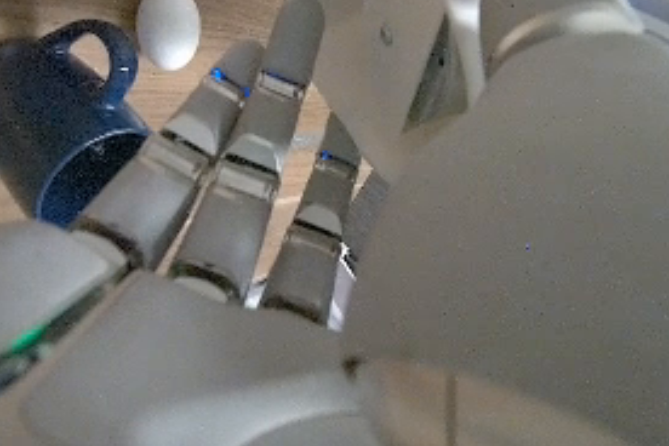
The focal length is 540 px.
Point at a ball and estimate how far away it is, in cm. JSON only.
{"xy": [168, 8], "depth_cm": 37.6}
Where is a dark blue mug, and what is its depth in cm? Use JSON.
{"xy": [61, 129], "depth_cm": 28.9}
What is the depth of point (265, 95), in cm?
14.3
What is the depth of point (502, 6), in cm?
9.2
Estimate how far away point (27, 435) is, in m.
0.05
